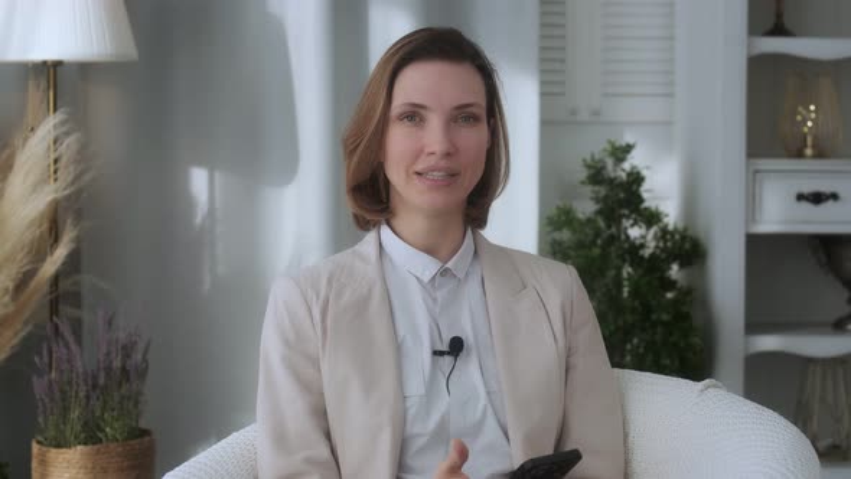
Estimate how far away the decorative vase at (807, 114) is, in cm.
332.8
